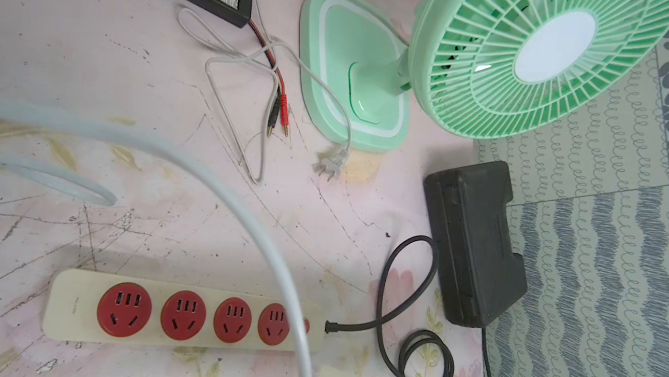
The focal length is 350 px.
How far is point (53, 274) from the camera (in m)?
0.261
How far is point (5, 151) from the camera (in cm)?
25.0
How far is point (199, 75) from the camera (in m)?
0.347
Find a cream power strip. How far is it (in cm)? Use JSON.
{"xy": [101, 306], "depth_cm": 25.1}
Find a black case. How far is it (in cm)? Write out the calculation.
Location: (466, 194)
Edges: (464, 167), (490, 322)
Apparent size = sqrt((490 - 464)^2 + (322 - 167)^2) = 157 px
Real size: about 22.8 cm
Distance from the camera = focal length * real size / apparent size = 350 * 22.8 / 157 = 50.8 cm
